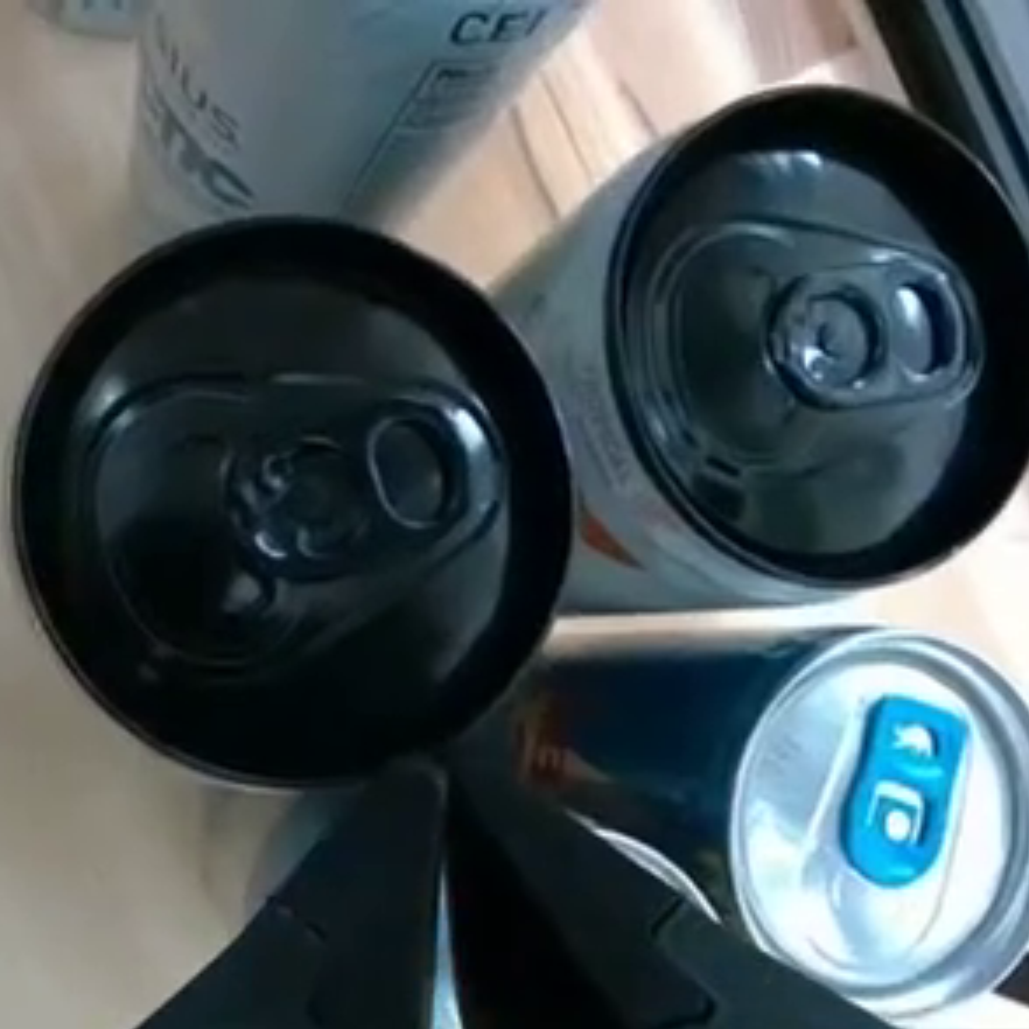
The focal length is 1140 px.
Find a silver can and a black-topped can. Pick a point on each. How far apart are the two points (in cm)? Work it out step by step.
Silver can: at (313, 99), depth: about 14.5 cm
Black-topped can: at (292, 502), depth: about 11.0 cm
Gap across the image: about 5.5 cm
Depth gap = 14.5 - 11.0 = 3.5 cm
Total distance = sqrt(gap across the image^2 + depth gap^2) = sqrt(5.5^2 + 3.5^2) = 6.5 cm
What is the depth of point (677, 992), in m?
0.064
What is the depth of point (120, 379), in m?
0.110
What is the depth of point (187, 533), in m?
0.109
